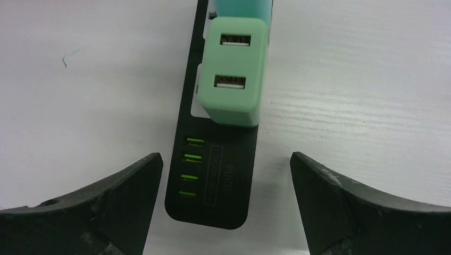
1. For the black power strip and the light green USB plug to be equally far from the camera by moving only the black power strip, should the black power strip go toward the camera or away from the camera?
Toward the camera
2. If depth is the z coordinate along the optical axis, pointing away from the lens, is the depth of the light green USB plug lower than that of the black power strip?
Yes
